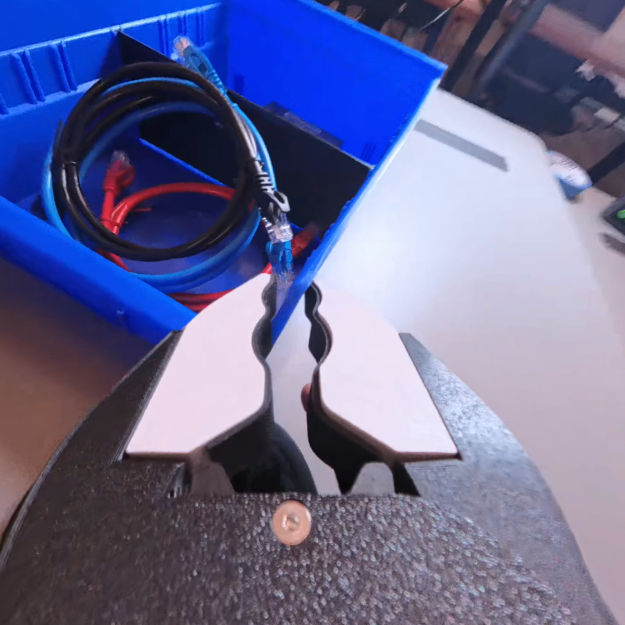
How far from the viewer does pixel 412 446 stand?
6.7cm

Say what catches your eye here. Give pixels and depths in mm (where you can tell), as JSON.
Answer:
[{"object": "blue plug", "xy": [279, 250], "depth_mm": 160}, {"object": "bin", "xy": [323, 51], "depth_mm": 279}, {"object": "black cord", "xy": [157, 250]}, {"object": "grey table", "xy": [469, 287], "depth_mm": 310}]

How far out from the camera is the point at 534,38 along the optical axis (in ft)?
4.641

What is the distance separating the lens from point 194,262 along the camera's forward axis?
0.213 meters

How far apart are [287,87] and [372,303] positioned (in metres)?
0.232

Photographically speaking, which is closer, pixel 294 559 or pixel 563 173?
pixel 294 559

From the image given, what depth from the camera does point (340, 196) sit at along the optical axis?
21.5 centimetres

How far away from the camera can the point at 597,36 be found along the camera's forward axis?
1539 mm

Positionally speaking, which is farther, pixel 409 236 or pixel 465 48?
pixel 465 48

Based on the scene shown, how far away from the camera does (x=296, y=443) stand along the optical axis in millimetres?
186

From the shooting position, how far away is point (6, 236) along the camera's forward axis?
12.9 centimetres

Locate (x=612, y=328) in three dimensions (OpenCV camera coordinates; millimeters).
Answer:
(305, 15, 352)

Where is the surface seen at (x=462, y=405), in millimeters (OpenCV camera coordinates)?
(34, 21, 76)

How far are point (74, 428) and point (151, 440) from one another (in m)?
0.125

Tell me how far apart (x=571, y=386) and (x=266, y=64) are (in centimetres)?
40.0

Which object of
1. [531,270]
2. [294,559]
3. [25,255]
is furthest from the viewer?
[531,270]

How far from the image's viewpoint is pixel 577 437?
0.858ft

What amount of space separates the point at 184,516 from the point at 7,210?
0.522ft
